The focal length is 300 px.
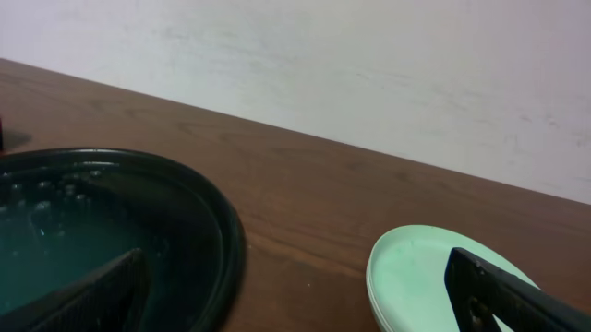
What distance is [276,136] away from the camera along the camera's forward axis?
591 mm

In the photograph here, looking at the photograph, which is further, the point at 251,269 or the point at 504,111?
the point at 504,111

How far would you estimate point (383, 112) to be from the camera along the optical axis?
0.57 meters

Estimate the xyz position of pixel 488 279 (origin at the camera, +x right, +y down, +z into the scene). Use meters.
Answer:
(0.049, 0.029, 0.075)

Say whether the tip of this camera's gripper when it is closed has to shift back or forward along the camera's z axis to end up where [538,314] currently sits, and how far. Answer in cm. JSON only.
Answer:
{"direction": "back", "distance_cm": 3.5}

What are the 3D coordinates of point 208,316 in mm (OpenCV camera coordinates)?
(-67, 121, 236)

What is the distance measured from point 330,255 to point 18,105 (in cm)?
60.8

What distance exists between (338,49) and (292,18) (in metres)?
0.10

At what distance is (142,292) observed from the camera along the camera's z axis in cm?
9.3

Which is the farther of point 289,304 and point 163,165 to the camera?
point 163,165

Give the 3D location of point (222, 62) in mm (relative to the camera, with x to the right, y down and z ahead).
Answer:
(-142, -207, 602)

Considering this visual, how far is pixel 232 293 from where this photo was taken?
0.27 metres

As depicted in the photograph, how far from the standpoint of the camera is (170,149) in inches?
19.04

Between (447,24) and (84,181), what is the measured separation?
58.1cm

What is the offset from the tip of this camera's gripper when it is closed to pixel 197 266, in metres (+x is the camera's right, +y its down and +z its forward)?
(-0.094, 0.065, 0.198)

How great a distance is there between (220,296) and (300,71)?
43.5 centimetres

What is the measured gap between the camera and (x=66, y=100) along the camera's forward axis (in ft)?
1.92

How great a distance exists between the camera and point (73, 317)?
6.5 cm

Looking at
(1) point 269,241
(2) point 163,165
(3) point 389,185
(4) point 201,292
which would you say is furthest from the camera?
(3) point 389,185

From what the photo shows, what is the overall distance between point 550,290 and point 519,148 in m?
0.28

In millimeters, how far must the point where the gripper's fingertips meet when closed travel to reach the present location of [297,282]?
221

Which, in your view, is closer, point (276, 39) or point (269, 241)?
point (269, 241)

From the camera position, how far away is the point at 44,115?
51.9 cm

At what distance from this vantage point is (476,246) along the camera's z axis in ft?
1.11

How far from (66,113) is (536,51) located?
31.61 inches

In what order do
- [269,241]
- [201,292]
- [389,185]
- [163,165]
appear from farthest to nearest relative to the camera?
[389,185], [163,165], [269,241], [201,292]

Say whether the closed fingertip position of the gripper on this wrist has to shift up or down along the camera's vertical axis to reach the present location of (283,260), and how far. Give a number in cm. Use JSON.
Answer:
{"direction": "down", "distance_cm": 6.8}
